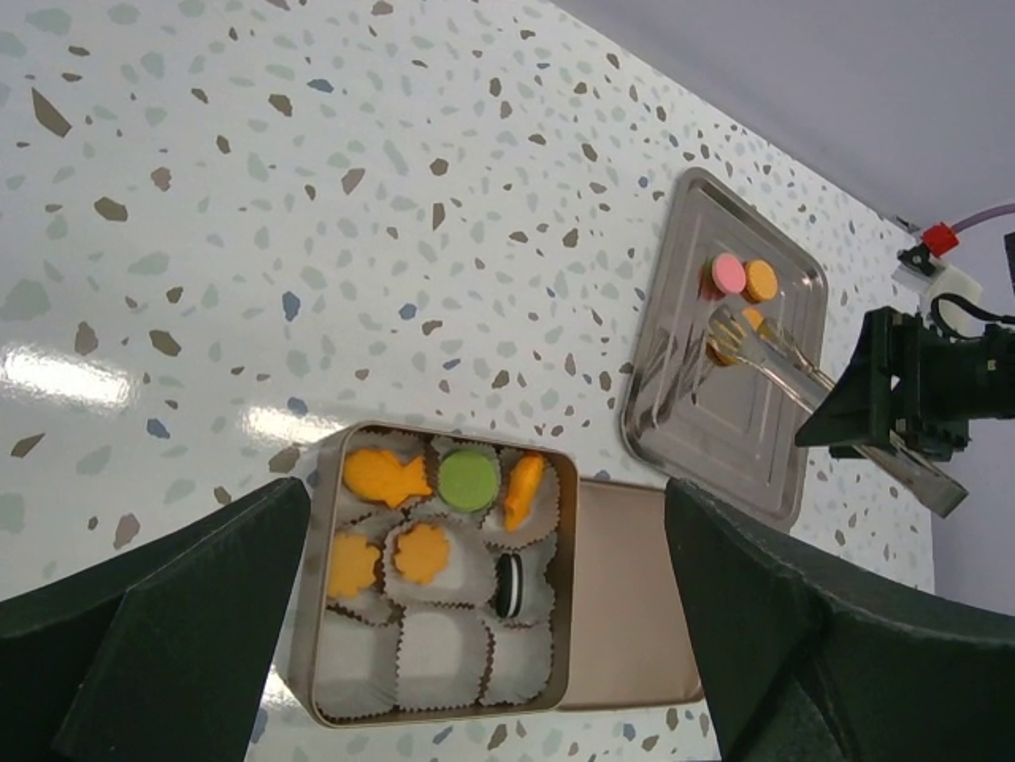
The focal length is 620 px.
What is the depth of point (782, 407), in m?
0.700
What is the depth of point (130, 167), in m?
0.403
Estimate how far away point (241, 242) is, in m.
0.431
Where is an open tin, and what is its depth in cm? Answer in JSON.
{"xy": [319, 604], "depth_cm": 36.7}
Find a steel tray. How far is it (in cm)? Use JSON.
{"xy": [746, 431], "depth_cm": 66.2}
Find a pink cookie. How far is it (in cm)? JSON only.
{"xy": [728, 275], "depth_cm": 67.0}
